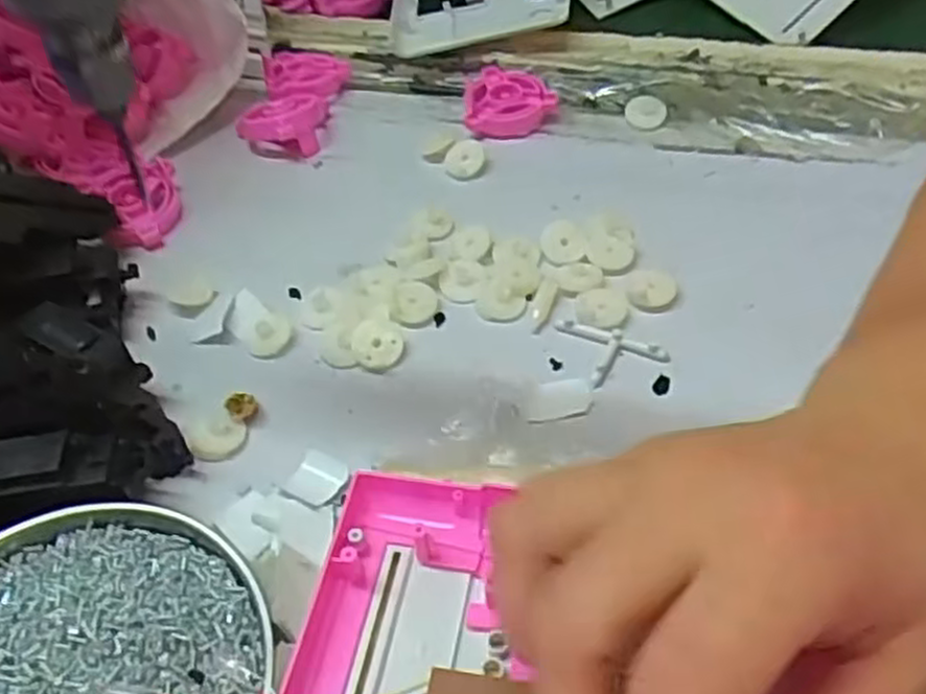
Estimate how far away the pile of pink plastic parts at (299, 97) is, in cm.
51.6
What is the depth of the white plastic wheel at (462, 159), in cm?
47.6
